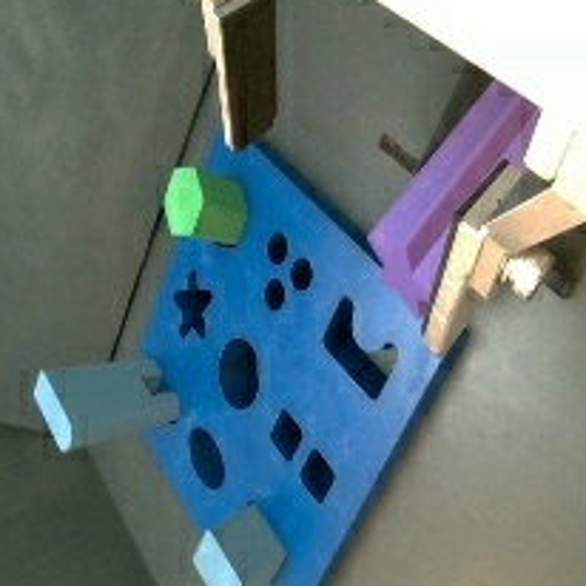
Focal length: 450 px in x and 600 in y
the spot at pixel (100, 217) or the spot at pixel (544, 226) nearer to camera
=> spot at pixel (544, 226)
What's the distance from my viewpoint to the spot at pixel (547, 576) in meters? Leave out the unit.
=> 0.277
What's the range from the camera to the spot at pixel (35, 44) in meters? Leave out the unit.
=> 0.408
I'd like the distance from the camera to the spot at pixel (482, 4). (Unit: meters) Leave out the unit.
=> 0.070
Along the viewing direction, how far away is the spot at pixel (192, 556) in meters? Leave out the unit.
=> 0.452
Guess how far the spot at pixel (32, 209) is from the lens. (Unit: meters) Leave out the unit.
=> 0.455
